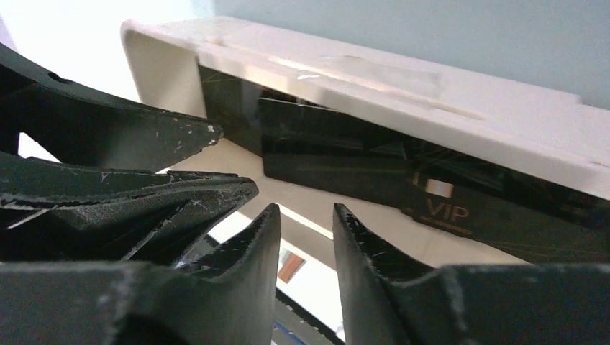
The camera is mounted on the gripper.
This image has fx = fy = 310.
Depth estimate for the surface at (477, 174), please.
13.8 centimetres.
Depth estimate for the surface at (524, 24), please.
11.2 centimetres.
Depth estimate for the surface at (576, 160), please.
7.0 centimetres.
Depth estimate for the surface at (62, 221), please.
10.4 centimetres.
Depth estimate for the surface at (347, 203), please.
18.5 centimetres.
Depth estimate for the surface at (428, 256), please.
15.8 centimetres.
